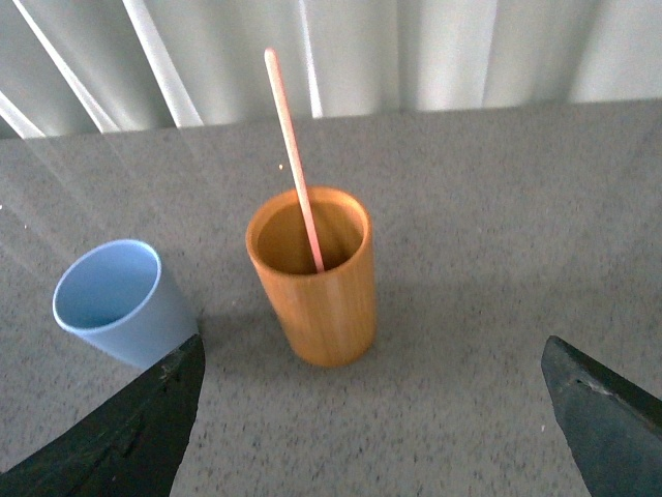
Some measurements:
[request] If air were blown at the blue cup from the photo's middle outward, which way would the blue cup be pushed, left or right?
[reply] Left
[request] Which way does the blue cup travel if it's shoved outward, away from the photo's middle, left or right?
[reply] Left
